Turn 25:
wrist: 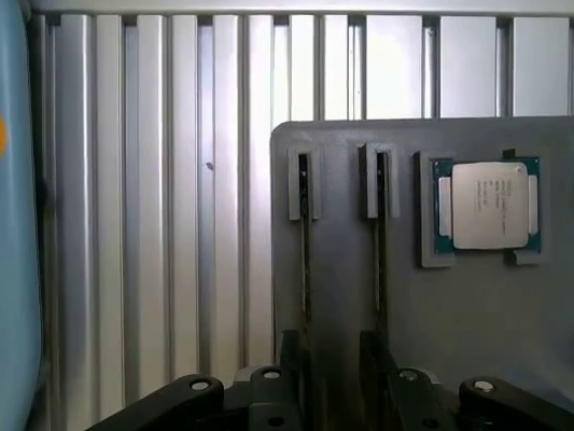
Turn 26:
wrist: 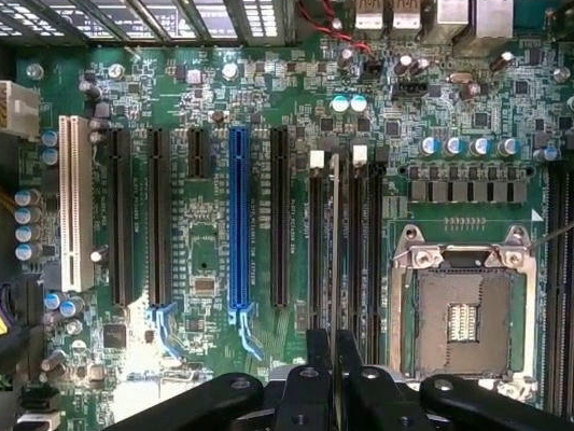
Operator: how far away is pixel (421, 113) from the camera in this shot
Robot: 22 centimetres
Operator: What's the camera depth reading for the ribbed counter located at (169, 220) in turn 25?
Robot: 23 centimetres
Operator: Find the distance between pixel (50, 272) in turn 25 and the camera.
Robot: 23 centimetres
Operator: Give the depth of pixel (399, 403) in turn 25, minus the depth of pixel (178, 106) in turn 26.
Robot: -13 centimetres
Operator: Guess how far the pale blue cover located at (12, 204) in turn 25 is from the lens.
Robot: 19 centimetres
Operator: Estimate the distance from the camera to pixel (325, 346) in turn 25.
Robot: 22 centimetres
